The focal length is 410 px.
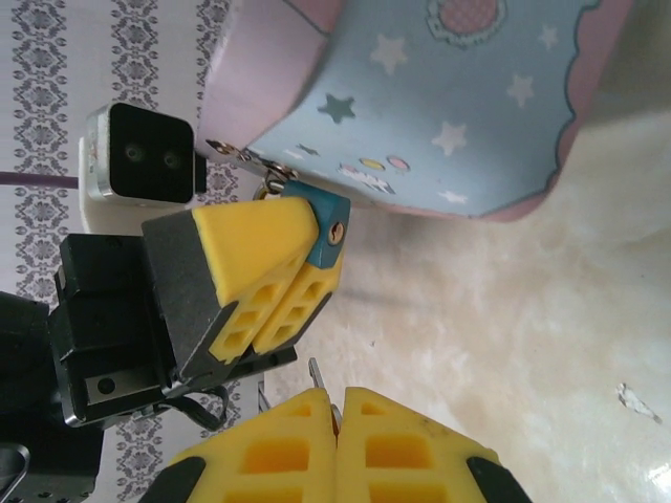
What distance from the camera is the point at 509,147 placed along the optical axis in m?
0.083

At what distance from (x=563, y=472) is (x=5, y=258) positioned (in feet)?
2.495

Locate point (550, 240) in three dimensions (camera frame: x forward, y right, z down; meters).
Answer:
(0.143, 0.075, -0.005)

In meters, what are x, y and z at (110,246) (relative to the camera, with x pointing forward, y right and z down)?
(0.160, -0.088, -0.004)

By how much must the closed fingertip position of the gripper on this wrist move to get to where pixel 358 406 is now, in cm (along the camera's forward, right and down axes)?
(-1.2, 0.4, -0.6)

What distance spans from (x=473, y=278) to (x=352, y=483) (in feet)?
0.461

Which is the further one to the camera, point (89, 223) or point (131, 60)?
point (131, 60)

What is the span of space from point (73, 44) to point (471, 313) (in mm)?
761

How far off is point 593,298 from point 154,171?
0.591 ft

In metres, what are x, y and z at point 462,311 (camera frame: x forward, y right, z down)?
(0.190, 0.059, 0.026)

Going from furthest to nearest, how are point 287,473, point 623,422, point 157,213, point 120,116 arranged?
point 157,213 > point 120,116 > point 623,422 > point 287,473

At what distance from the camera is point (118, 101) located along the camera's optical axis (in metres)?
0.674

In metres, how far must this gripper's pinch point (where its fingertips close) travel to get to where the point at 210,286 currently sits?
0.060

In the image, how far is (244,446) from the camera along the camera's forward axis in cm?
6.8

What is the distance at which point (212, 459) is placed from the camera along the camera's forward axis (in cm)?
6.4

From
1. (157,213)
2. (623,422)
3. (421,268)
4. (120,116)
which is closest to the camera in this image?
(623,422)

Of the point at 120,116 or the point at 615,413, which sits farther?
the point at 120,116

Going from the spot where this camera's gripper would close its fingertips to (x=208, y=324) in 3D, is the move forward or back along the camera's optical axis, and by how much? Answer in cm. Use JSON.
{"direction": "forward", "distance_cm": 3.7}

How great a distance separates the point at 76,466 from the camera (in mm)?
222

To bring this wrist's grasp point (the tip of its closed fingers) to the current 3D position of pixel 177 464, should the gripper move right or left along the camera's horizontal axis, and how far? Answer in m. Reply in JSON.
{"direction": "left", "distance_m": 0.025}

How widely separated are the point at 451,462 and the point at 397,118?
2.42 inches

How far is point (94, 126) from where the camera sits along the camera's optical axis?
175 millimetres

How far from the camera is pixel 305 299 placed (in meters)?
0.159

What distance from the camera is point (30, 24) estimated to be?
0.631 meters

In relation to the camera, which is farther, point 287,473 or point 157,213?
point 157,213

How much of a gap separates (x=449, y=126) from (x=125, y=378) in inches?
5.62

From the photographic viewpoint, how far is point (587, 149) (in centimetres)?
12.9
